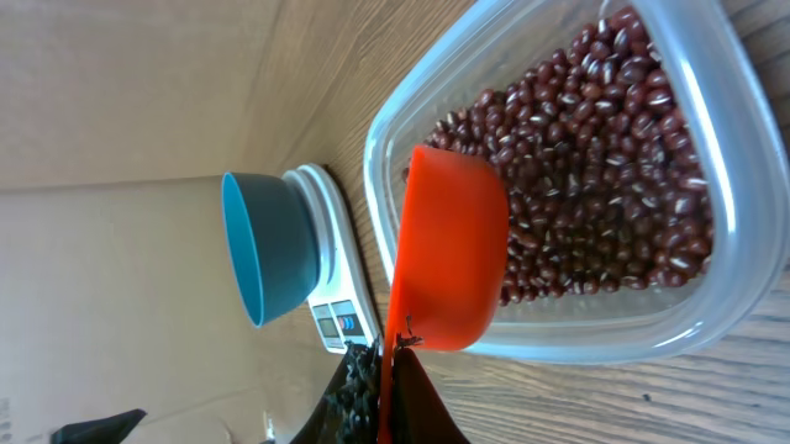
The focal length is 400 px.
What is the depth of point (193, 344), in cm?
108.8
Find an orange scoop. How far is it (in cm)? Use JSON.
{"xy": [451, 259], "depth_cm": 10.4}
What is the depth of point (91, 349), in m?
0.969
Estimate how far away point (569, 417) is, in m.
0.216
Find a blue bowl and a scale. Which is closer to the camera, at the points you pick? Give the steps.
Blue bowl: pixel (273, 247), depth: about 36.4 cm
Scale: pixel (338, 300), depth: about 42.5 cm
Comparison: 36.4 < 42.5
Closer: blue bowl
